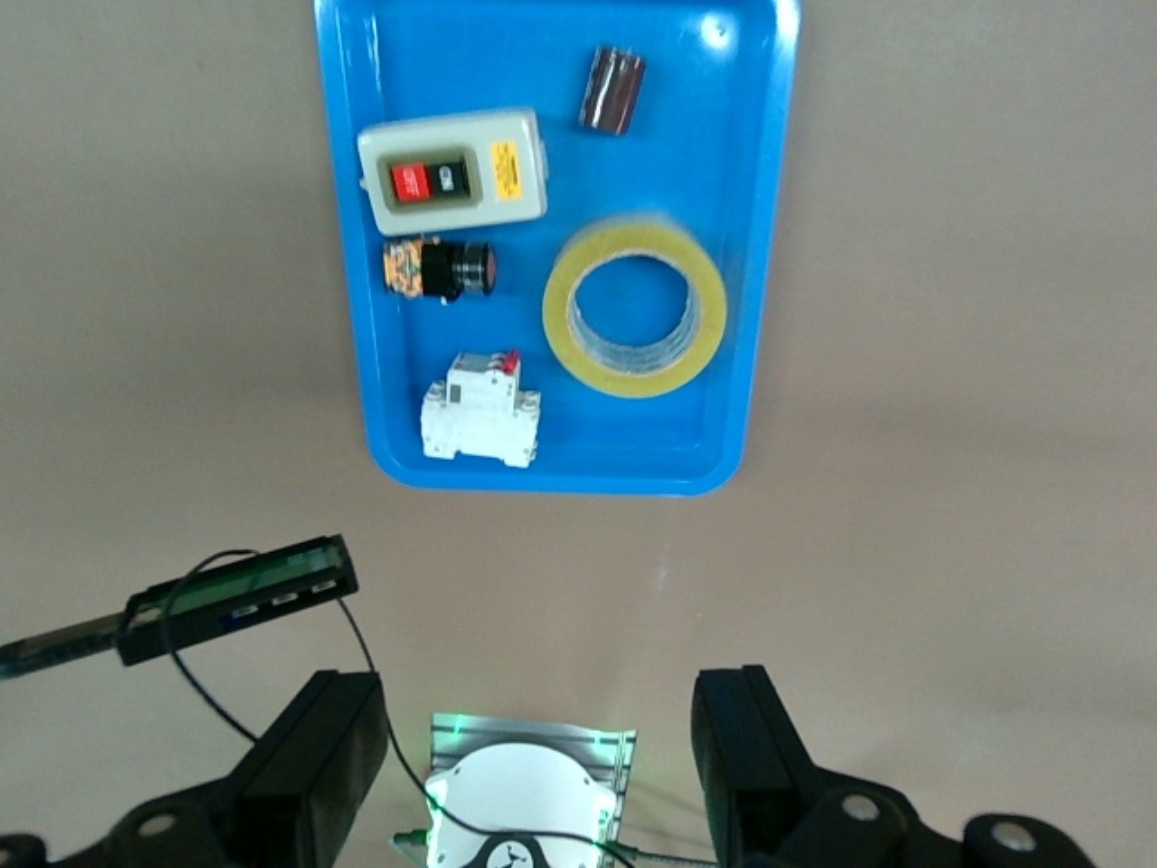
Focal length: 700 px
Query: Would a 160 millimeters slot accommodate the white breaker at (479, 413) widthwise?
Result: Yes.
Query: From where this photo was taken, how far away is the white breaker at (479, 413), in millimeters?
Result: 473
